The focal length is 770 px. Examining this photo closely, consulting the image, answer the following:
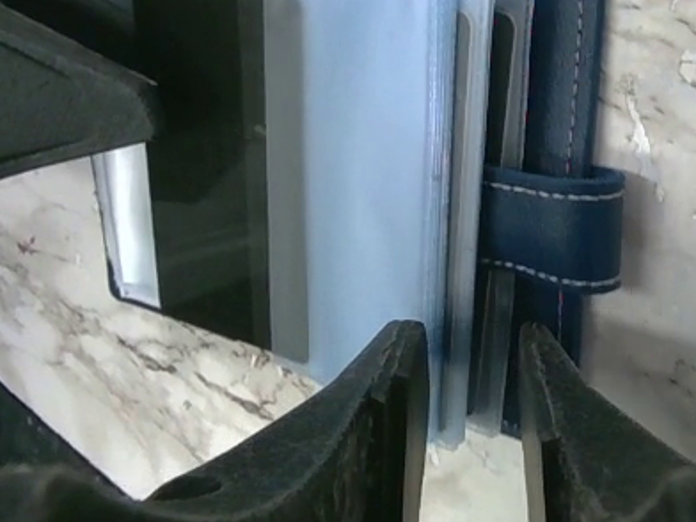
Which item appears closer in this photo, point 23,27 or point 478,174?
point 478,174

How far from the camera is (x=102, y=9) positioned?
19.8 cm

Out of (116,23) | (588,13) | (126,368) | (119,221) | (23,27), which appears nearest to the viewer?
(588,13)

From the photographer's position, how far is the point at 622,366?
0.150 m

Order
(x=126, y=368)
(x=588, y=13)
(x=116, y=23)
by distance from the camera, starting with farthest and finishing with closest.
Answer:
(x=126, y=368), (x=116, y=23), (x=588, y=13)

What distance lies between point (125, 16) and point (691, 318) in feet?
0.497

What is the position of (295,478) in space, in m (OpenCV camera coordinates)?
(-0.005, 0.021, 0.078)

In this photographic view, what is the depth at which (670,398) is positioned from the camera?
0.145 metres

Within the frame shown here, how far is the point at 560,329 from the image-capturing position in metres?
0.148

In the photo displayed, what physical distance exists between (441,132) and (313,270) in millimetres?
51

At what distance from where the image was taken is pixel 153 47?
195 millimetres

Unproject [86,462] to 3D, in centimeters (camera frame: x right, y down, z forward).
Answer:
(-9.9, 7.8, 32.3)

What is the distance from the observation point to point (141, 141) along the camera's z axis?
17.8 cm

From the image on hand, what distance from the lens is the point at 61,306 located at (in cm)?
30.0

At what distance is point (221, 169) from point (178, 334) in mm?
81

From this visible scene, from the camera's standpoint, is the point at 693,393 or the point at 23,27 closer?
the point at 693,393

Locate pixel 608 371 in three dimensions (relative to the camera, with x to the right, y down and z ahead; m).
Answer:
(0.053, 0.023, 0.153)

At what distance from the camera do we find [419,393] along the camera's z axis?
13.7cm

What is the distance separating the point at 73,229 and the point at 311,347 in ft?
0.426

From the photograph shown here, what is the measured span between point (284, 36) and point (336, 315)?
2.38 inches

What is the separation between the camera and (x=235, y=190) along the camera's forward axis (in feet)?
0.620

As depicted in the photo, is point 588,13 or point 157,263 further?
point 157,263
